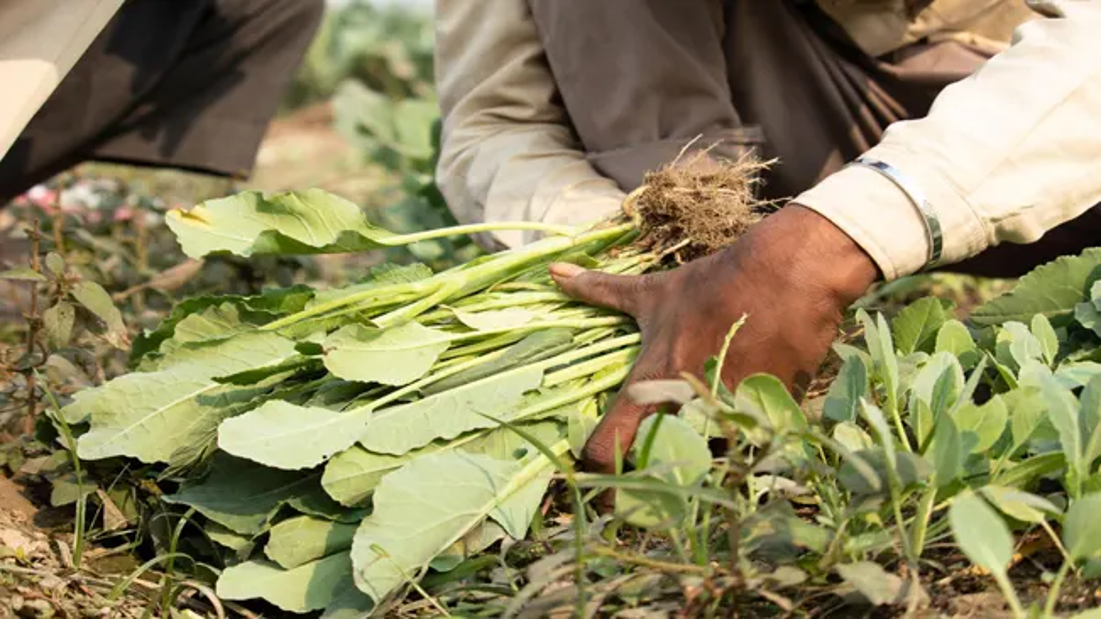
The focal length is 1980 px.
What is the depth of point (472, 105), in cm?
151.7
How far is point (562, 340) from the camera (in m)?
1.173
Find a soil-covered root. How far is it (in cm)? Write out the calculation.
Pixel: (697, 205)
Edges: (638, 224), (758, 183)
Size in the image = √((758 - 638)² + (224 - 183)²) = 127 px
Real size ≈ 7.8 cm
Distance from the camera = focal length · real size / size in the image = 1980 · 7.8 / 127 = 121.6 cm
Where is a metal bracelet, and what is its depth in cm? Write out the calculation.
Pixel: (917, 203)
Edges: (868, 158), (942, 249)
Size in the image = √((942 - 868)² + (249 - 158)²) = 117 px
Real size ≈ 6.7 cm
Distance from the camera = focal length · real size / size in the image = 1980 · 6.7 / 117 = 113.4 cm
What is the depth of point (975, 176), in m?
1.128
